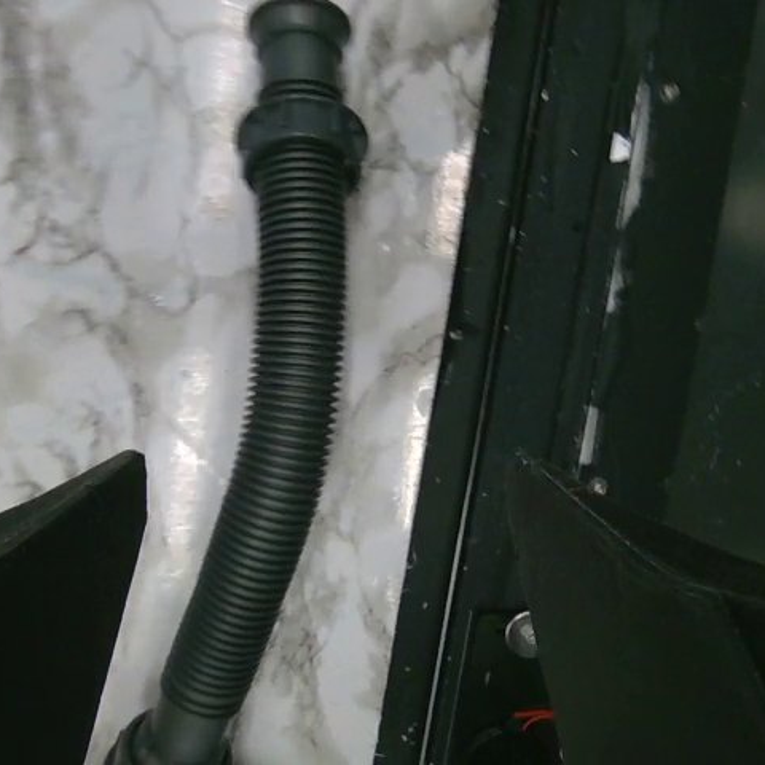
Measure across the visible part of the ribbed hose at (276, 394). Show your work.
Physical span ≈ 28.3 cm
Edge pixels: (217, 715), (323, 147)
Apparent span = √((323 - 217)² + (715 - 147)²) = 578 px
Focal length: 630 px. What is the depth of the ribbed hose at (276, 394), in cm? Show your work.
Depth = focal length · physical span / apparent span = 630 · 28.3 / 578 = 30.8 cm
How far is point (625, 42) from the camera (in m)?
0.365
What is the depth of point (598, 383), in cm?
38.0
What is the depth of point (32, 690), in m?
0.096
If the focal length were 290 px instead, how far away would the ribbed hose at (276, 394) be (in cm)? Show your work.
Depth = focal length · physical span / apparent span = 290 · 28.3 / 578 = 14.2 cm
